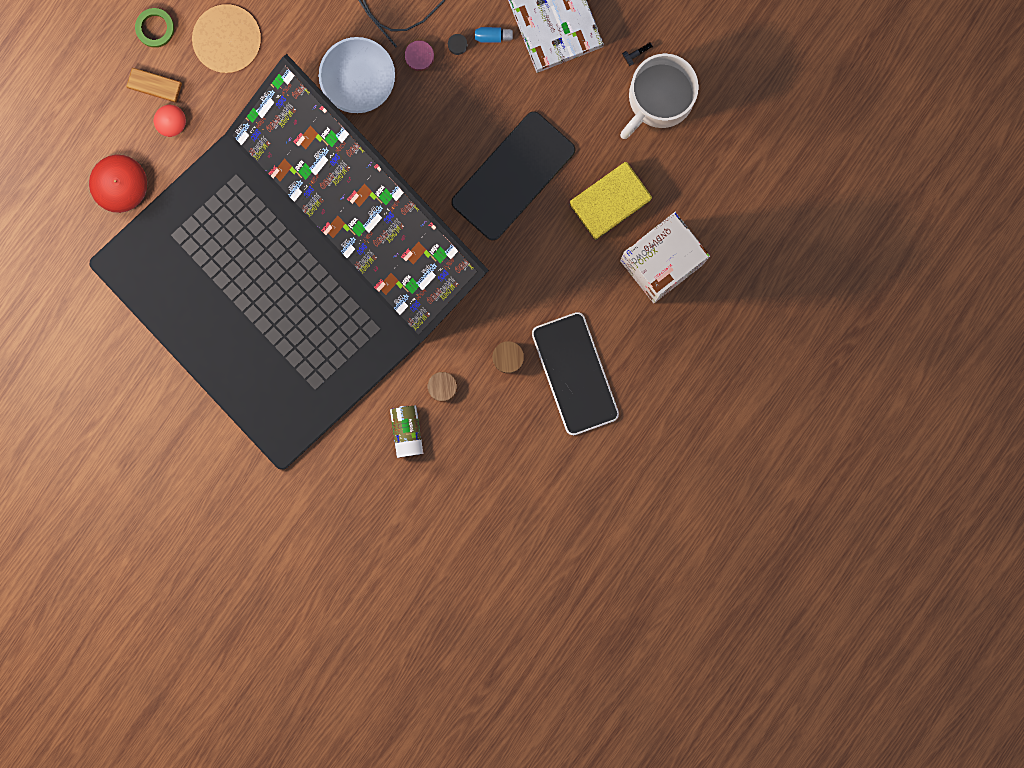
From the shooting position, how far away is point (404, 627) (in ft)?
17.566

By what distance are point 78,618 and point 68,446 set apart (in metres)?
0.214

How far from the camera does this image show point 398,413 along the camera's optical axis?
17.486 feet

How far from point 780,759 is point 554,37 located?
0.938 m

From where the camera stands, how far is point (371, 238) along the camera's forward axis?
5.282 m

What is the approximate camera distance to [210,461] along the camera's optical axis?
17.585ft

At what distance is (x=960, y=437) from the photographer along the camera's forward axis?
536.0 centimetres

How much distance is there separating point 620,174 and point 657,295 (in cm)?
21.5

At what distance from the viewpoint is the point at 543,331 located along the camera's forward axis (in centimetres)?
535.6

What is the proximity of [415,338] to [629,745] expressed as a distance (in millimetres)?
571

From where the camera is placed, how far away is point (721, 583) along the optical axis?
5356 millimetres

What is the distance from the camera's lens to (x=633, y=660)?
5.353 m

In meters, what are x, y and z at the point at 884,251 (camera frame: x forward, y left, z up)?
(5.367, -0.464, 0.165)

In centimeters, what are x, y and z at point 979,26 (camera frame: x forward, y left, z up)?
(537.4, -58.3, 44.6)
